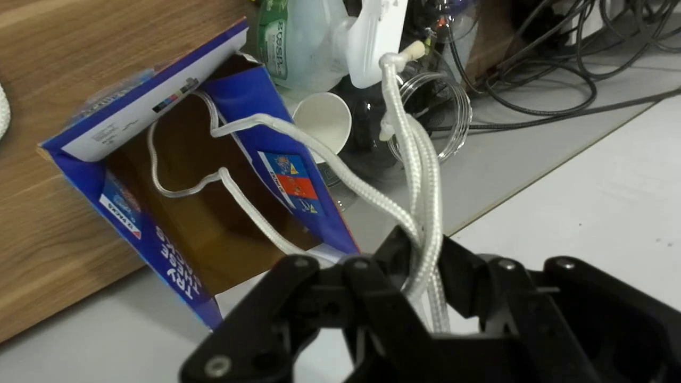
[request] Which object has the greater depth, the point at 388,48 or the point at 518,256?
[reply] the point at 518,256
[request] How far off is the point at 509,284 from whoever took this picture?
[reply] approx. 11.1 centimeters
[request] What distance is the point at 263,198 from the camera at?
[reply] approx. 57.2 centimeters
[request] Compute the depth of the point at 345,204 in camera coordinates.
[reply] approx. 57.7 centimeters
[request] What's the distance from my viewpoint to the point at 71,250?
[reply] approx. 49.8 centimeters
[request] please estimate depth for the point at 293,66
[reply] approx. 41.8 centimeters
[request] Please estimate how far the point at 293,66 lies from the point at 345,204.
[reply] approx. 22.7 centimeters
